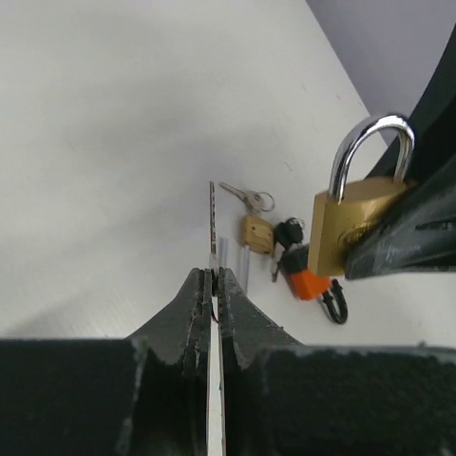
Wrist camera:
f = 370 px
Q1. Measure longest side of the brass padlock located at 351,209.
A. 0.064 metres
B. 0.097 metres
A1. A

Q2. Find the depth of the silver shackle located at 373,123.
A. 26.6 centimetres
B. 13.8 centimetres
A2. B

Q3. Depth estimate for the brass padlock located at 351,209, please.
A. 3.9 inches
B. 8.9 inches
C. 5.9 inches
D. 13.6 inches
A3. C

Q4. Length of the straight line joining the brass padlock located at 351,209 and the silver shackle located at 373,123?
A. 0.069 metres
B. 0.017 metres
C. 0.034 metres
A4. C

